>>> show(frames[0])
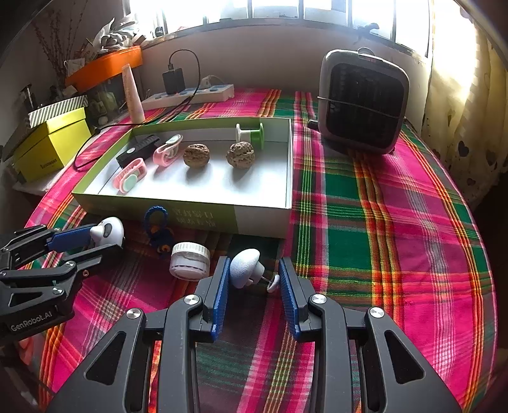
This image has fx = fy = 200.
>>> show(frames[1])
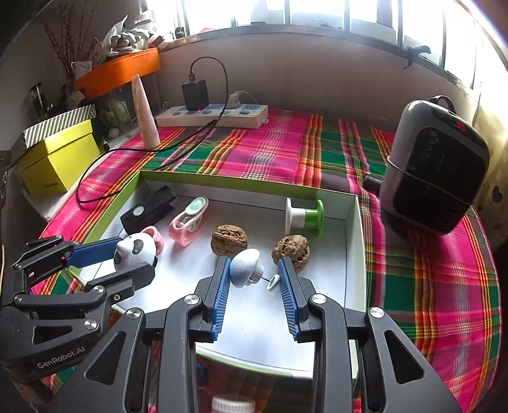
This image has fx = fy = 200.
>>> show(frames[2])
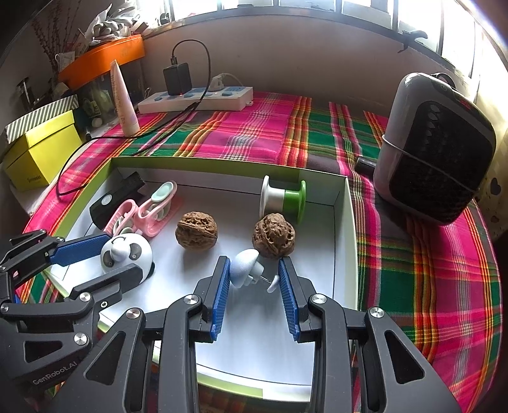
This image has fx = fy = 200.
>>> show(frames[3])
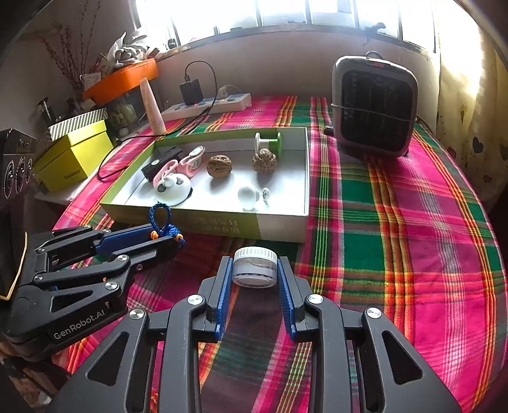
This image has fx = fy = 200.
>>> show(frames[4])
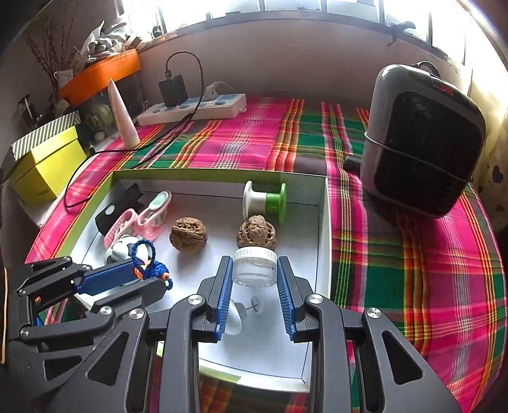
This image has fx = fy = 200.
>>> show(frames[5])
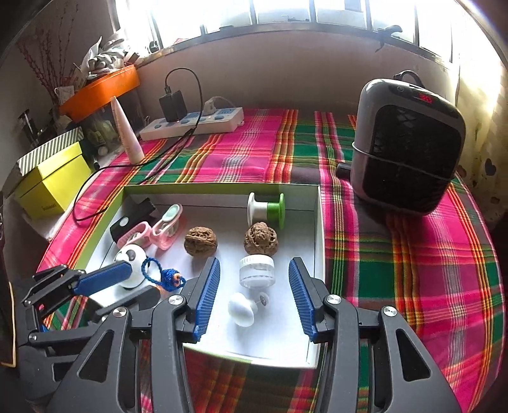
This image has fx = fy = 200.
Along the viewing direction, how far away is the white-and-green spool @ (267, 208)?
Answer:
about 170 millimeters
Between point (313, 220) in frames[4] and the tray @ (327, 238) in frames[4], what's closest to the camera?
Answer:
the tray @ (327, 238) in frames[4]
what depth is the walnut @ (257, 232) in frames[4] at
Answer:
about 128 millimeters
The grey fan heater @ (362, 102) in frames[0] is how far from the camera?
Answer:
about 177 millimeters
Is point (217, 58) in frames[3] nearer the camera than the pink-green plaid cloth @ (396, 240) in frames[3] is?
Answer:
no
